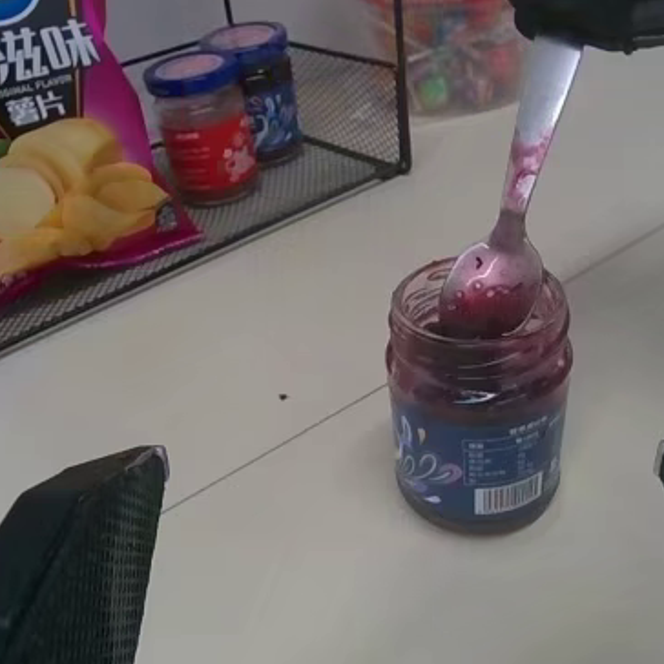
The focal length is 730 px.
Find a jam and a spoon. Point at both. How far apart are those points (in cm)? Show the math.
Jam: at (478, 405), depth ≈ 20.7 cm
Spoon: at (491, 290), depth ≈ 20.7 cm
Difference in the image plane ≈ 3.3 cm
Depth difference = 20.7 - 20.7 = 0.0 cm
Straight-line distance = √(difference in the image plane² + depth difference²) = √(3.3² + 0.0²) = 3.3 cm
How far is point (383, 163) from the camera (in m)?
0.488
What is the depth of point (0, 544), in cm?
6.9
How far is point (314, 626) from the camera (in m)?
0.225
